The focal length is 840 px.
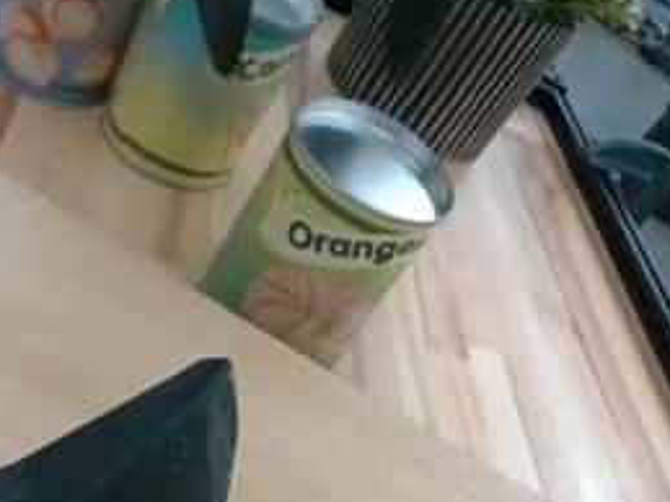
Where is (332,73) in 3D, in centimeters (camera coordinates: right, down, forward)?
(0.0, -11.7, 55.7)

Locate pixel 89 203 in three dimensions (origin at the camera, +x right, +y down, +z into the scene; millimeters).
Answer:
(-102, -20, 366)

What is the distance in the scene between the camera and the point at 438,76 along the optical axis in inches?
20.08

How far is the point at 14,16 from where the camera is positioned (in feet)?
1.238

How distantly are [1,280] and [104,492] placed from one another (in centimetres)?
20.2

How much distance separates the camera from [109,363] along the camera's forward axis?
0.837 feet

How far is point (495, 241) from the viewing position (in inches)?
20.07

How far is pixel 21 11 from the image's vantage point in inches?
14.77

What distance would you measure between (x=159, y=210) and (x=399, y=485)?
175 millimetres

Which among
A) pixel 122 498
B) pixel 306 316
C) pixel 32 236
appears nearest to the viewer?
pixel 122 498

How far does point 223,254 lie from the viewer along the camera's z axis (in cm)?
32.0

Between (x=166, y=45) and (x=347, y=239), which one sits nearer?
(x=347, y=239)

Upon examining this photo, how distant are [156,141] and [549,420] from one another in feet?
0.750

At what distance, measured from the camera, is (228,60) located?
0.307 metres

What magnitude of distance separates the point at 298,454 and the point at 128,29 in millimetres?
226

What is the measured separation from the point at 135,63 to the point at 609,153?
1.286 ft

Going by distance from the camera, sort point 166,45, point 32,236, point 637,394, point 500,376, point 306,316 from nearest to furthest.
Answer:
point 32,236, point 306,316, point 166,45, point 500,376, point 637,394

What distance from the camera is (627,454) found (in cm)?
41.3

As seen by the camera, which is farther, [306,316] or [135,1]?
[135,1]

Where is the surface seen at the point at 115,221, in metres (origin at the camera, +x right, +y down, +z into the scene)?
(-0.091, -0.013, 0.366)

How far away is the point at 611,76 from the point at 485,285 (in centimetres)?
338.4

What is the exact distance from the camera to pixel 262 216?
29.6 cm

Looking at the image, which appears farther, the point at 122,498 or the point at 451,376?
the point at 451,376
